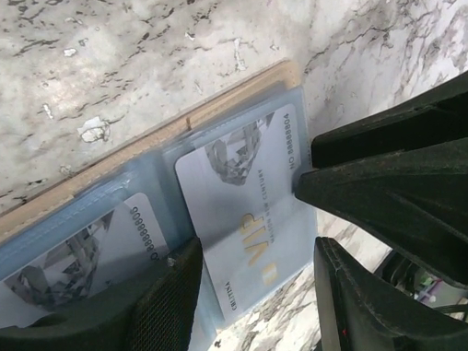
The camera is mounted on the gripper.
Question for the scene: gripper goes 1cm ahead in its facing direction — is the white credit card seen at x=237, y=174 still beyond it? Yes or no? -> yes
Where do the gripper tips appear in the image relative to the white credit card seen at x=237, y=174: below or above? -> below
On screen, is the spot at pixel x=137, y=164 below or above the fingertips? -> above
